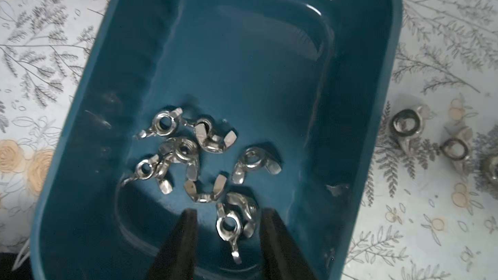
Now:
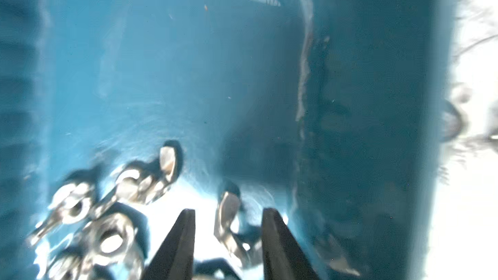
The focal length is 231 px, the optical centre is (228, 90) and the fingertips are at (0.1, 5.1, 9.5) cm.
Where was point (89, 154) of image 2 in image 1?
[180, 98]
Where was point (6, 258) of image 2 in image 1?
[114, 147]
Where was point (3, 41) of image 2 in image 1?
[159, 19]
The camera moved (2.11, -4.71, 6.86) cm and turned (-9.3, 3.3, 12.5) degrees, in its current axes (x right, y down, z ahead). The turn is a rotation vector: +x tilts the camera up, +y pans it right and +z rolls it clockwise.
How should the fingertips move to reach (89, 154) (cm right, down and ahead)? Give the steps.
Match in image 1: (180, 98)
Lens distortion: small
Corrected for the turn = (180, 98) rotated by (9.3, -3.3, -12.5) degrees = (165, 72)
Shift in y = 72 - 154 = -82 px
Pixels from centre = 72 - 90 = -18 px
Depth = (focal length * move down - pixels from centre * move ahead) / shift = (231 * (-4.71) - (-18) * 6.86) / (-82) = (-1088.01 - (-123.48)) / (-82) = -964.53 / (-82) = 11.8 cm
Right of the camera ~ -7.1 cm
Down from the camera ~ 3.0 cm
From the fingertips = (right, down, depth) - fingertips = (-7.1, 3.0, 11.8) - (0.1, 5.1, 9.5) = (-7.2, -2.1, 2.3) cm
Would the fingertips close on that exact spot? no
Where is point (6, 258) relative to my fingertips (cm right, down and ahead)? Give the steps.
Match in image 1: (114, 147)
Lens distortion: small
Corrected for the turn = (114, 147) rotated by (9.3, -3.3, -12.5) degrees = (113, 134)
Shift in y = 134 - 258 = -124 px
Pixels from centre = 134 - 90 = 44 px
Depth = (focal length * move down - pixels from centre * move ahead) / shift = (231 * (-4.71) - 44 * 6.86) / (-124) = (-1088.01 - 301.84) / (-124) = -1389.85 / (-124) = 11.2 cm
Right of the camera ~ -10.8 cm
Down from the camera ~ 7.6 cm
From the fingertips = (right, down, depth) - fingertips = (-10.8, 7.6, 11.2) - (0.1, 5.1, 9.5) = (-10.9, 2.5, 1.7) cm
Would the fingertips close on that exact spot? no
